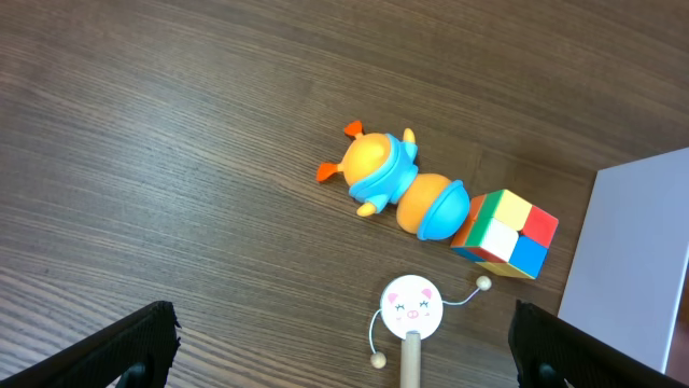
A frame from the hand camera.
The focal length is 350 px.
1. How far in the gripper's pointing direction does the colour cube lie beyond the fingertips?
14 cm
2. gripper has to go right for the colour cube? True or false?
True
